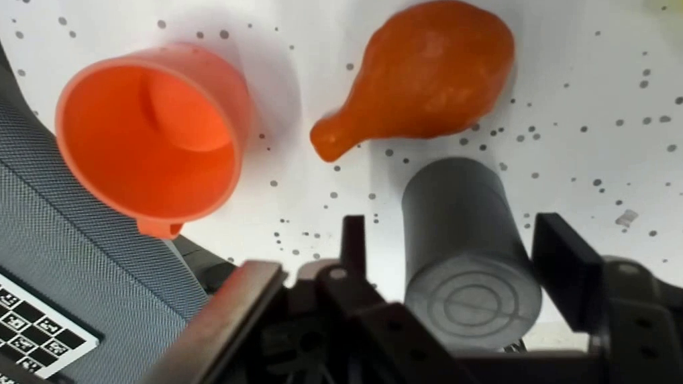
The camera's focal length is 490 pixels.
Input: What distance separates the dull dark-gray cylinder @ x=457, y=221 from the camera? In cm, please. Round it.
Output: 16 cm
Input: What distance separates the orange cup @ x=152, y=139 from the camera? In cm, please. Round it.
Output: 19 cm
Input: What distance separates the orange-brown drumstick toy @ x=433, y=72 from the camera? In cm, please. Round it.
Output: 15 cm
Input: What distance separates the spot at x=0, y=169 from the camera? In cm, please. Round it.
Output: 35 cm
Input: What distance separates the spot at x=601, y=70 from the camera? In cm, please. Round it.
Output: 17 cm
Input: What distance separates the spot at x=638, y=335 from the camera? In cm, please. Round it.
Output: 9 cm
